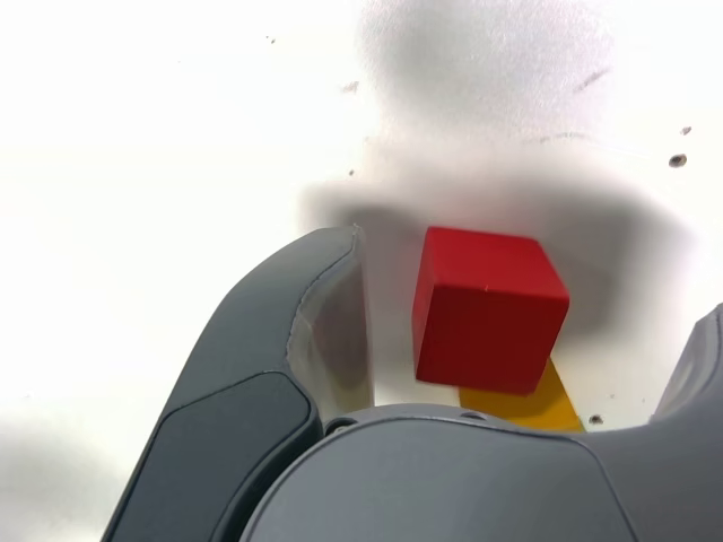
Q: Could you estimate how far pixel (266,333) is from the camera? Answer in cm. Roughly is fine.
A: about 8 centimetres
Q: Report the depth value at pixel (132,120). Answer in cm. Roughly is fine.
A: about 15 centimetres
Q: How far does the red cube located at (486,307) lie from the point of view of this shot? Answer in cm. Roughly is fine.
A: about 13 centimetres
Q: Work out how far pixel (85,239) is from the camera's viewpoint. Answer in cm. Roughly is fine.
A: about 18 centimetres
